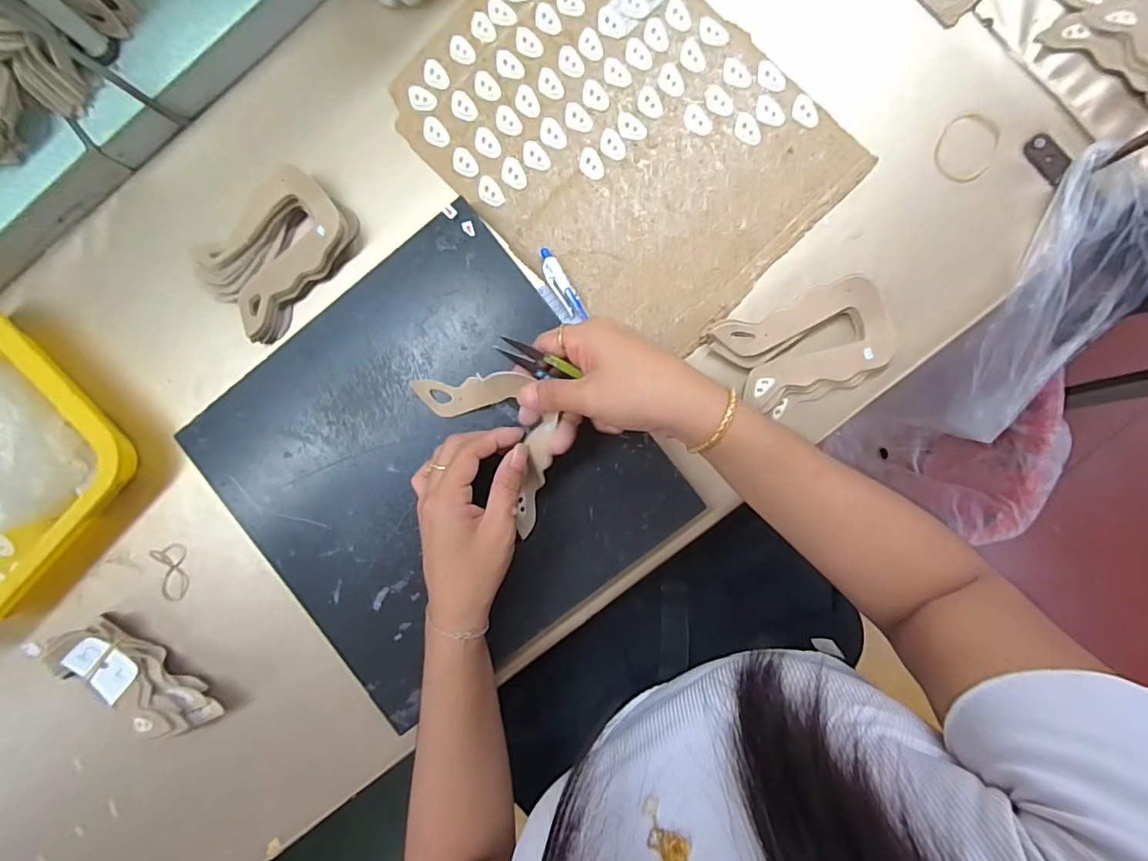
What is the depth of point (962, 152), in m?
0.382
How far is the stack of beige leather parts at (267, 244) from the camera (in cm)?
40.8
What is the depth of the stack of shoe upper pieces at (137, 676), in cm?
41.7
